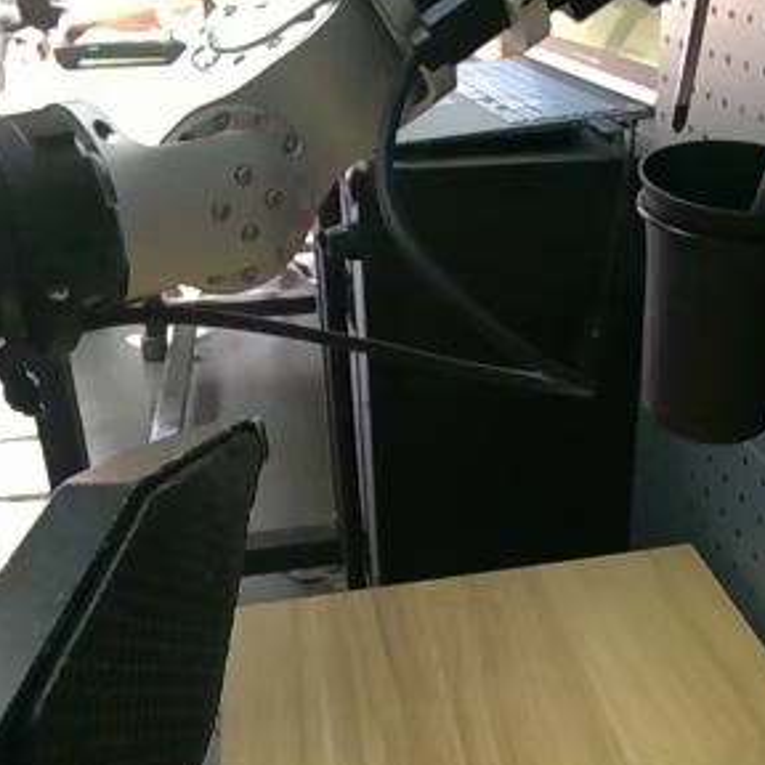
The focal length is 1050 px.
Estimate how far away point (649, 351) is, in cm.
45.6
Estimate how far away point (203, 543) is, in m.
0.09
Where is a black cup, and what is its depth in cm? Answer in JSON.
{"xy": [729, 266], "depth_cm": 40.3}
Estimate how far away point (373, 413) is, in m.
0.83
